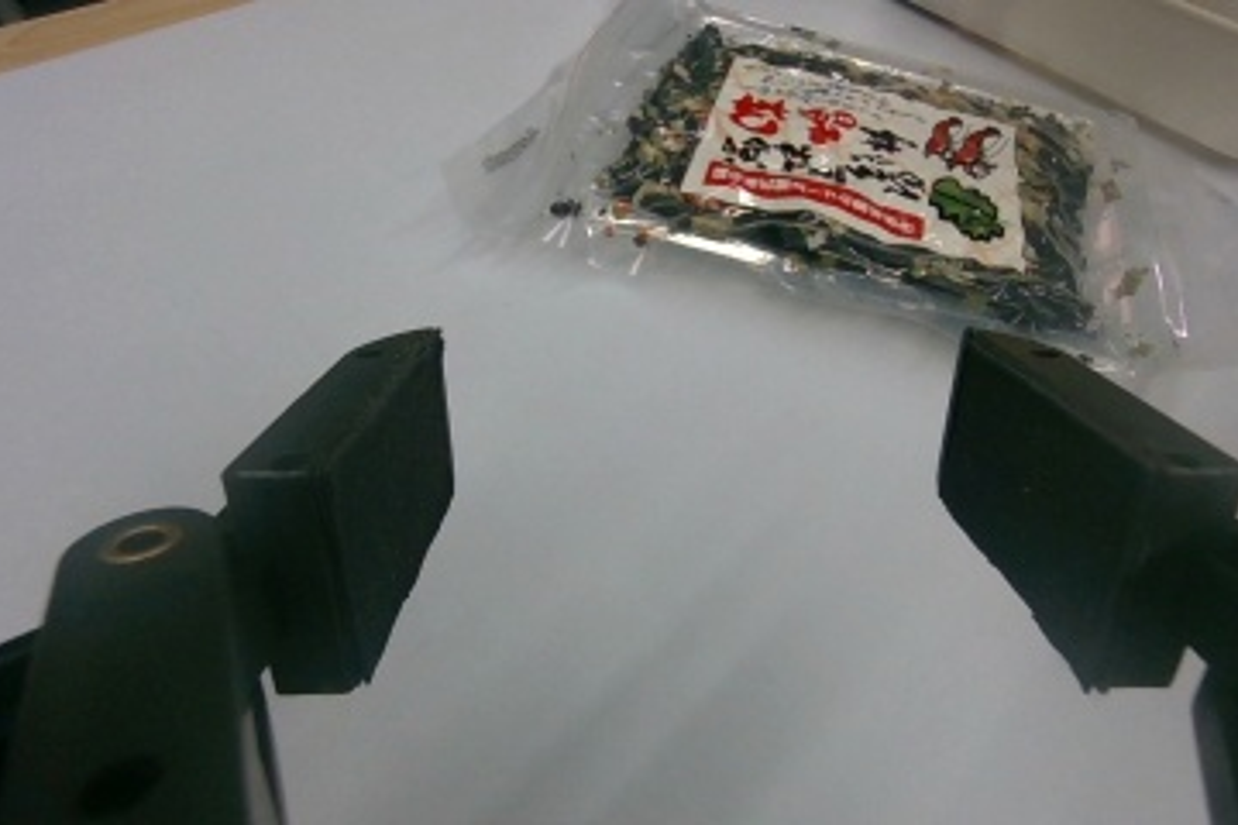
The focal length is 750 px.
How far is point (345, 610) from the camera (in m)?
0.075
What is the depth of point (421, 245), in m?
0.250
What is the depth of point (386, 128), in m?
0.286
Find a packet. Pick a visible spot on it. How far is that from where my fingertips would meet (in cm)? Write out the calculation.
Where the fingertips would meet: pixel (686, 380), depth ≈ 10.8 cm
Packet: pixel (930, 197), depth ≈ 26.6 cm
Forward = object depth - fingertip depth = 26.6 - 10.8 = 15.8 cm
Right of the fingertips ≈ 9.4 cm
Down from the fingertips ≈ -7.2 cm
Total distance = sqrt(forward^2 + right^2 + down^2) = sqrt(15.8^2 + 9.4^2 + (-7.2)^2) = 19.7 cm
